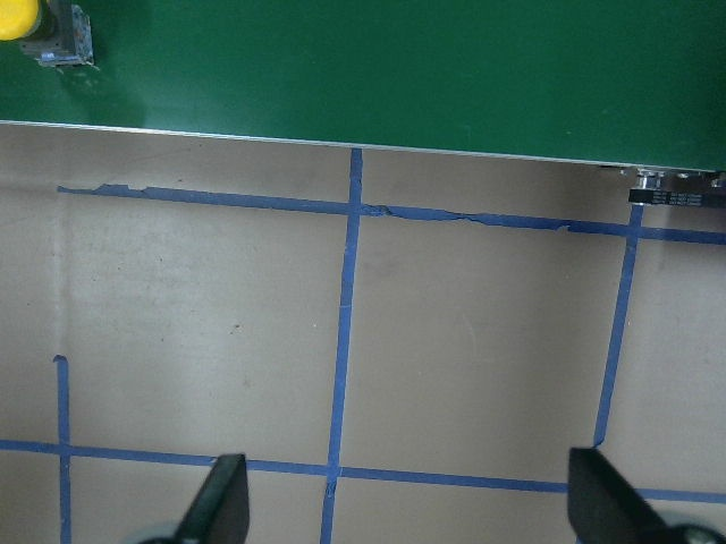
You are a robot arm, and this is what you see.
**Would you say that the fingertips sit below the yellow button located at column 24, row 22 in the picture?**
Yes.

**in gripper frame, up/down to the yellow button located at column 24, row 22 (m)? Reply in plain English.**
That's 0.18 metres up, gripper frame.

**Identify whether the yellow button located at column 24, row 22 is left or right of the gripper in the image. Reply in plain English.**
Left, no doubt.

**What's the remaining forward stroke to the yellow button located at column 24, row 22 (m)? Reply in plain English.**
0.16 metres or so.

